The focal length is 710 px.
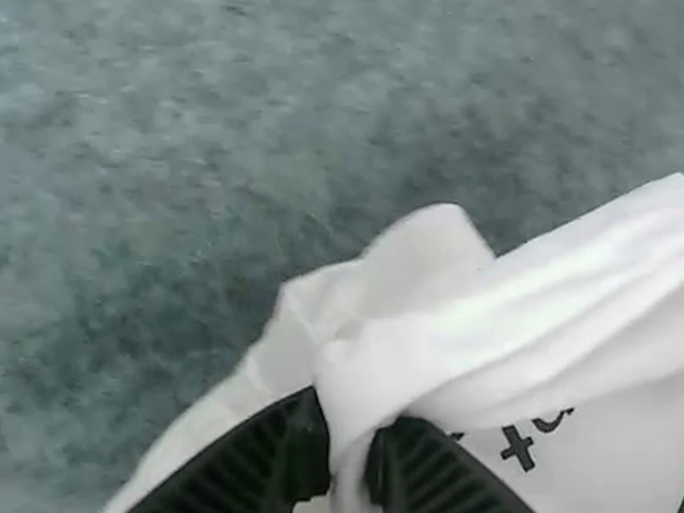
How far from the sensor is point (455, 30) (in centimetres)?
21.4

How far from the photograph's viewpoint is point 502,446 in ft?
0.503

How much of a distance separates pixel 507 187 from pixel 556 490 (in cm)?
8.6

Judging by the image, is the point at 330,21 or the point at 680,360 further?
the point at 330,21

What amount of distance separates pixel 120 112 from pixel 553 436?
14.2cm

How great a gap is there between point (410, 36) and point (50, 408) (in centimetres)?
14.2

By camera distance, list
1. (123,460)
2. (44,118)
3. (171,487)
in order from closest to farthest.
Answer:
1. (171,487)
2. (123,460)
3. (44,118)

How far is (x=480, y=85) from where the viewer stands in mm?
209

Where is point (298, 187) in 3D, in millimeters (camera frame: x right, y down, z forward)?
(-12, -19, 197)

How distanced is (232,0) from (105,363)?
109 mm

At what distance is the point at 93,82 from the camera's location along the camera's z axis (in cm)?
20.3

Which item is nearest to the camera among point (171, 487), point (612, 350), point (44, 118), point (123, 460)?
point (171, 487)

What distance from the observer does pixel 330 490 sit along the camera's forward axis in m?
0.128

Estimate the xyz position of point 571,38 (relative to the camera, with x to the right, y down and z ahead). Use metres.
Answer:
(0.070, -0.066, 0.216)

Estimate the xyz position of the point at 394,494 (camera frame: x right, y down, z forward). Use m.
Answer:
(0.008, 0.037, 0.107)

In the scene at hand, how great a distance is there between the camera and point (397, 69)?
210 mm

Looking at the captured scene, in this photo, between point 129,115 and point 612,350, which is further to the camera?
point 129,115

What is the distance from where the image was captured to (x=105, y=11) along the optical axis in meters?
0.210

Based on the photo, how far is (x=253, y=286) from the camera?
0.618ft

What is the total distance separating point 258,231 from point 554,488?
0.099 metres

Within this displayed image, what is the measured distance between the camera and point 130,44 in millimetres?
207

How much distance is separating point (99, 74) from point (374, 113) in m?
0.076
